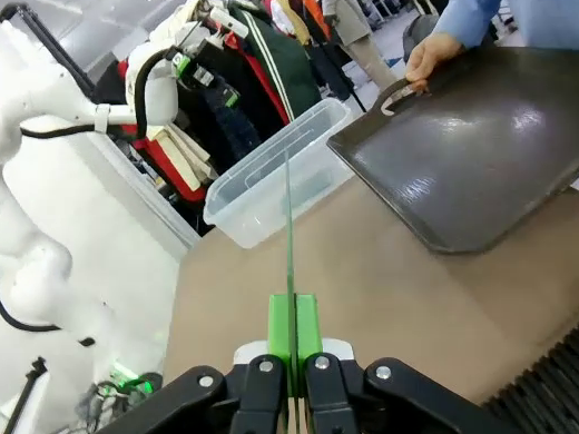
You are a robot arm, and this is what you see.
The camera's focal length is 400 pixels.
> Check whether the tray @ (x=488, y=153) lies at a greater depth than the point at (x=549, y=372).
Yes
